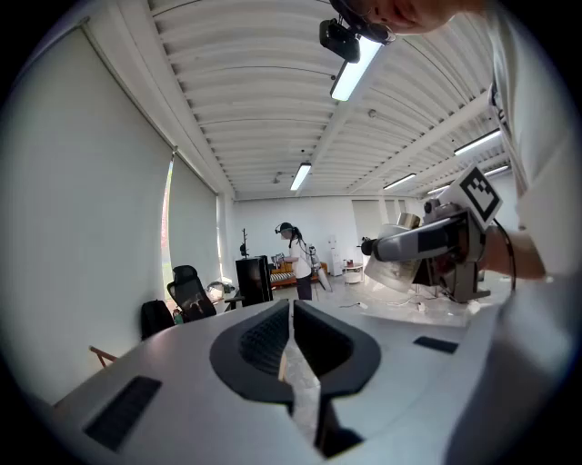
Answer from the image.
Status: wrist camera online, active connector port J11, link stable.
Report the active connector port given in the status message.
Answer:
The active connector port is J11.
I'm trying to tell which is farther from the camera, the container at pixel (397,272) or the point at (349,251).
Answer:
point at (349,251)
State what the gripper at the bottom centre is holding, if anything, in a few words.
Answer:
Nothing, it looks empty.
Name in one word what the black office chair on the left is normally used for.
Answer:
Sitting
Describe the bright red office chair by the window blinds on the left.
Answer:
The office chair by the blinds is black, not red.
